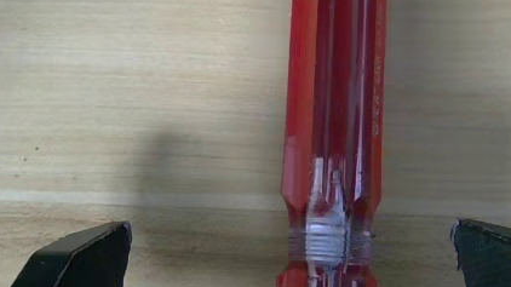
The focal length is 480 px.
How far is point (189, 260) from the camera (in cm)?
11.8
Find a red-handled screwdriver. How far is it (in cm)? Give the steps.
Position in the image: (334, 120)
Endpoints: (287, 209), (374, 213)
Span in the image = sqrt((374 - 287)**2 + (213 - 209)**2) = 87 px
Actual span ~ 1.9 cm
Distance from the camera = focal length * actual span / span in the image = 480 * 1.9 / 87 = 10.5 cm
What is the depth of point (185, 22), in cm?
12.7
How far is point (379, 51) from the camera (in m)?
0.108
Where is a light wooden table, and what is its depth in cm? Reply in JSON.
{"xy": [45, 84], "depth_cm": 12.6}
